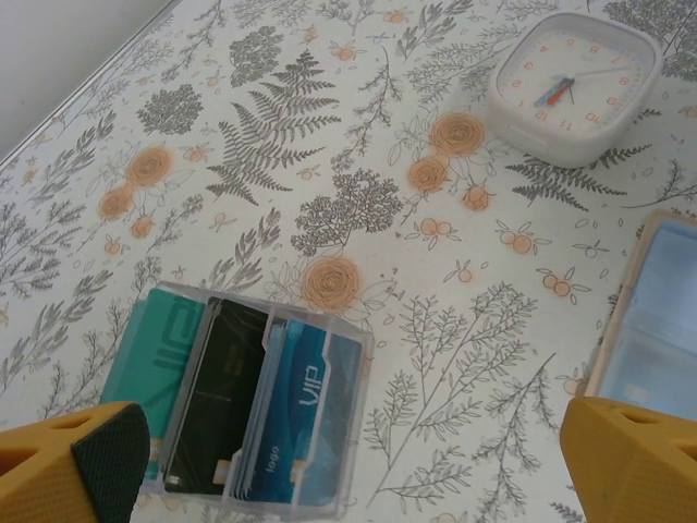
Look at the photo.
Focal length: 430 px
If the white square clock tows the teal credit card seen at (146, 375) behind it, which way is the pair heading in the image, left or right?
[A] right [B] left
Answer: A
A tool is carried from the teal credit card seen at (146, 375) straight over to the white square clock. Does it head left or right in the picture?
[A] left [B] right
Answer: B
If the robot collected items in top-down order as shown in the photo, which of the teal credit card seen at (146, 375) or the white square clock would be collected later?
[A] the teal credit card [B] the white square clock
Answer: A
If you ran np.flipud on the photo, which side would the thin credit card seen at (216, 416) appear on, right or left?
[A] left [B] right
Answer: A
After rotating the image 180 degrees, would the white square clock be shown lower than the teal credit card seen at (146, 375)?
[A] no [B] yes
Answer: B
